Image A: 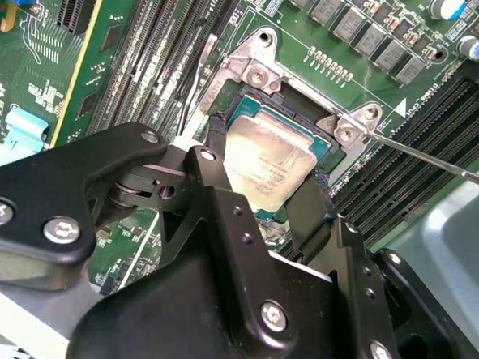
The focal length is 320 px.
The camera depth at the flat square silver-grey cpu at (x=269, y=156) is 145 mm.
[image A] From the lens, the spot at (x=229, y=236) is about 74 mm away.
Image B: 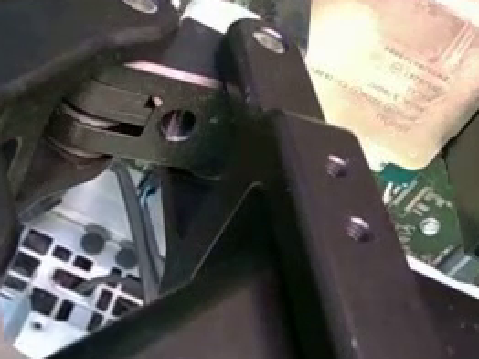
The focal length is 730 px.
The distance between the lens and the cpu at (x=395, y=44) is 138 mm.
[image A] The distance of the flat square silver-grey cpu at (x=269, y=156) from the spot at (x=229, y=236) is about 76 mm.
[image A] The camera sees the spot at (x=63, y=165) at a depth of 76 mm.
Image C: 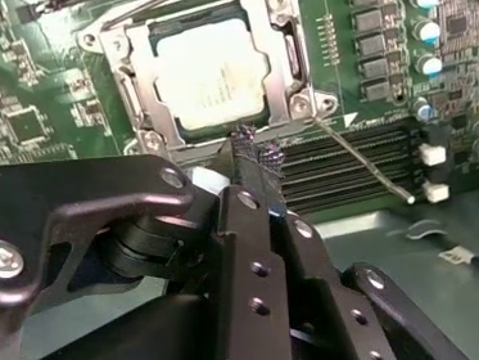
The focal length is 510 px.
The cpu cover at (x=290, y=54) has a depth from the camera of 220 mm.
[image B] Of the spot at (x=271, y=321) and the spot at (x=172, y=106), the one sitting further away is the spot at (x=172, y=106).
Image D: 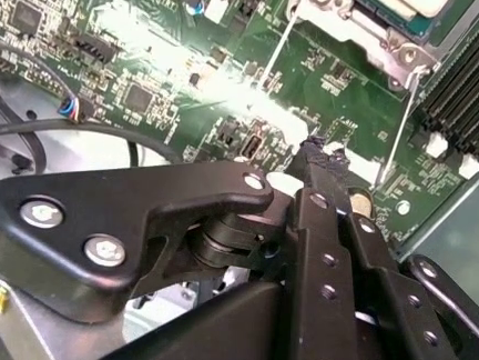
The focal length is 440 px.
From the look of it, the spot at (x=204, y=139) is 228 mm from the camera.
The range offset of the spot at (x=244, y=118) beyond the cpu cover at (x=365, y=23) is 34 mm.
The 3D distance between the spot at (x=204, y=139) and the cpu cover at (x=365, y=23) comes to 94 mm.
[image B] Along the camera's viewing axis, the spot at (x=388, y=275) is 74 mm out.
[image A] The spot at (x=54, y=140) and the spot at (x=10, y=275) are 76 mm apart.
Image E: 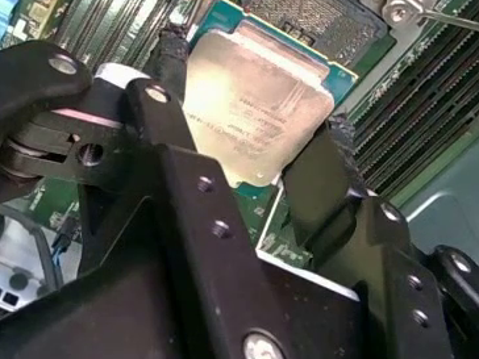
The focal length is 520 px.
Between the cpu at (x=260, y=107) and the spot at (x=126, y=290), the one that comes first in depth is the spot at (x=126, y=290).
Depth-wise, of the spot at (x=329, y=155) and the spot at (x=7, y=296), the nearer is the spot at (x=329, y=155).
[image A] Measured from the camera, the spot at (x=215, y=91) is 138 mm away.
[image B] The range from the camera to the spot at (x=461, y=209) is 140 mm.
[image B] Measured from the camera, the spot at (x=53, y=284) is 322 mm away.
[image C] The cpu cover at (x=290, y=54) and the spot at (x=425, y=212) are 104 mm apart.
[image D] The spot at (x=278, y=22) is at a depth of 197 mm.
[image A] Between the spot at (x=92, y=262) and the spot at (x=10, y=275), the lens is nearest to the spot at (x=10, y=275).
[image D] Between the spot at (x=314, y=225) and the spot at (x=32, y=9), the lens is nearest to the spot at (x=314, y=225).
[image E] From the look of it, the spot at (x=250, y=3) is 184 mm from the camera.
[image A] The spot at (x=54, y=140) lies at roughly 120 mm from the camera.
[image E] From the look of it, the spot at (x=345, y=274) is 111 mm from the camera.
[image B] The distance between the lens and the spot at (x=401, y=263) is 76 mm.
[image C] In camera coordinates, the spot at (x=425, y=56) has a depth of 225 mm.
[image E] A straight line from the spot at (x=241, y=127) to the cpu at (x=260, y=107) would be 8 mm long.
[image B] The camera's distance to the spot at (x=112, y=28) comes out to 97 mm.
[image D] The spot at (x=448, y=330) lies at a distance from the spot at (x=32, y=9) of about 211 mm.
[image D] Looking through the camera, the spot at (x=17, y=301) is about 71 mm away.
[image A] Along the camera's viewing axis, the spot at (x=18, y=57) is 137 mm out.
